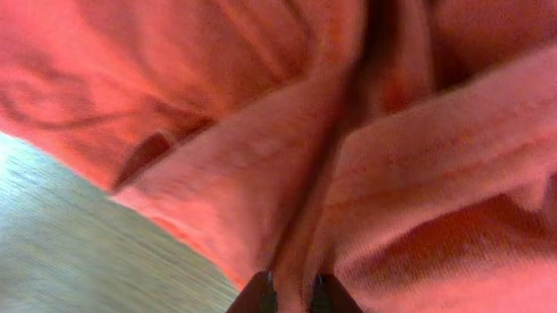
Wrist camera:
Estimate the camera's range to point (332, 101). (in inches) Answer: ~5 in
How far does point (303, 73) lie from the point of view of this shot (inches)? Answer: ~5 in
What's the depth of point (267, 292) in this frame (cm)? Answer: ~8 cm
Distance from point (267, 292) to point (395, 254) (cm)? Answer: ~5 cm
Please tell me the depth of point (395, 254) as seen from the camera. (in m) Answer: ~0.12 m
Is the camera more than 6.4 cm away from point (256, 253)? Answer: yep
